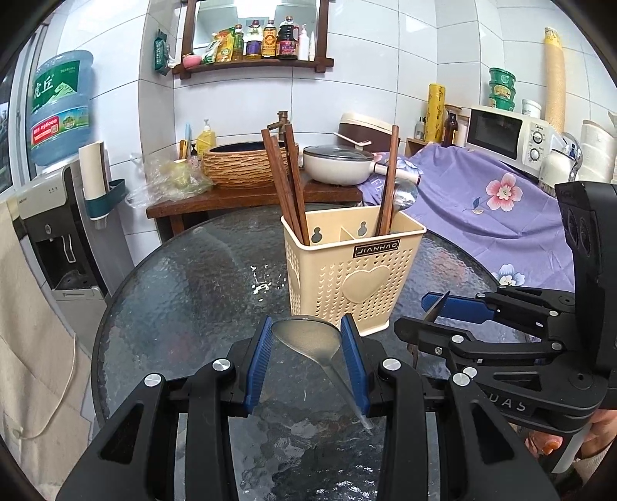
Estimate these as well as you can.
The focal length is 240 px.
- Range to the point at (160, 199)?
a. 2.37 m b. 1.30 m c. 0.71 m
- c
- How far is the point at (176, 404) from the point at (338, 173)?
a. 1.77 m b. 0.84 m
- b
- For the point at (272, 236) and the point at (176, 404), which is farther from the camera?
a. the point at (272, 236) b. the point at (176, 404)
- a
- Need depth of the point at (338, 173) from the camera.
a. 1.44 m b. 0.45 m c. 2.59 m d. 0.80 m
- d
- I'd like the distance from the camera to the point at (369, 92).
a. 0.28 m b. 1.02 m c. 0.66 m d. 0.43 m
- b
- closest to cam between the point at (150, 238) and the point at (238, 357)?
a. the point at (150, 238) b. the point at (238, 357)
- b
